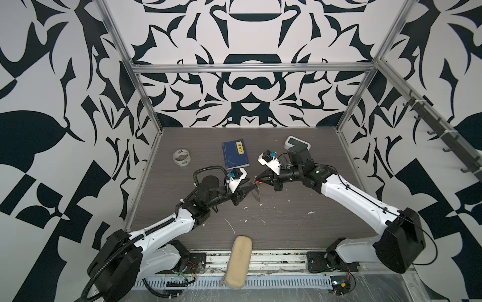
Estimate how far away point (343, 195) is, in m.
0.517
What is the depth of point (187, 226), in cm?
57.1
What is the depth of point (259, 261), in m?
0.770
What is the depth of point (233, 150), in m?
1.106
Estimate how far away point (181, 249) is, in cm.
66.3
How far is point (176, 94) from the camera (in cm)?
107.8
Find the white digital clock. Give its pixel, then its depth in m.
(292, 141), 1.121 m
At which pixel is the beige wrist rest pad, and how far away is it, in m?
(239, 262), 0.724 m
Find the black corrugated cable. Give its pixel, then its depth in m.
(193, 179), 0.576 m
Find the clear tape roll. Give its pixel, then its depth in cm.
(181, 157), 108.2 cm
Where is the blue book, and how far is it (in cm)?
(235, 151), 110.7 cm
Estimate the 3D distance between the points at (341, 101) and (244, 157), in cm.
66.2
